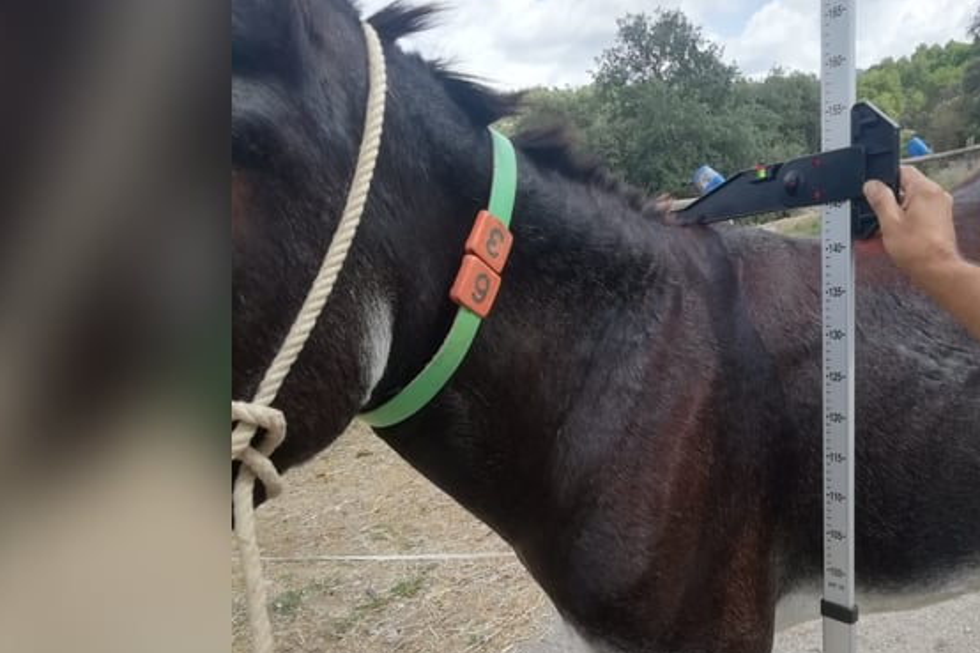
The depth at the black measuring slider is 1104 millimeters.
